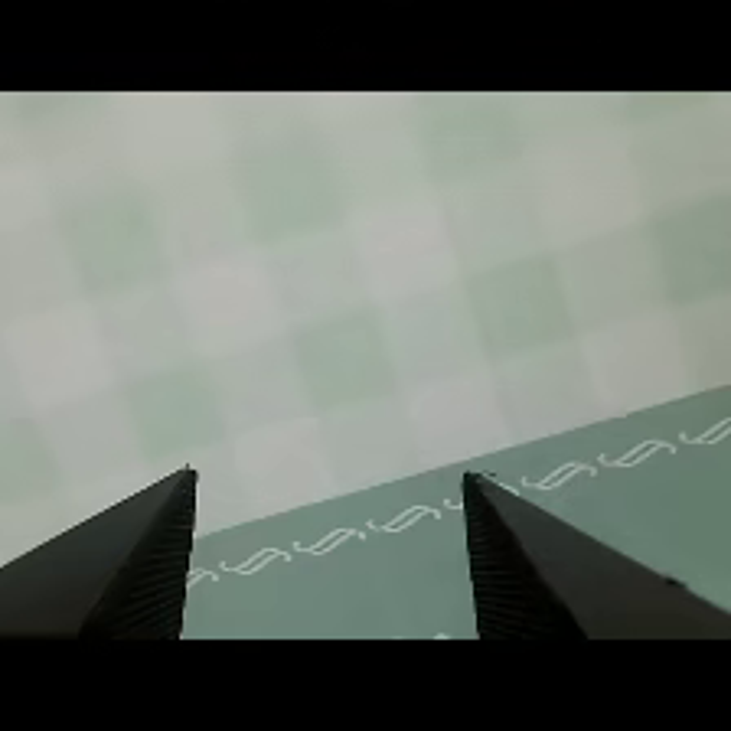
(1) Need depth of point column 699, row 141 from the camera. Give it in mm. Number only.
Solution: 324
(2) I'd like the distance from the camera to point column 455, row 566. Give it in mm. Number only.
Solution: 351
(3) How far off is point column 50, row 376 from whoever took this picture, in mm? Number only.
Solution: 347
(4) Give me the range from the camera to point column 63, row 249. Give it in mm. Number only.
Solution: 339
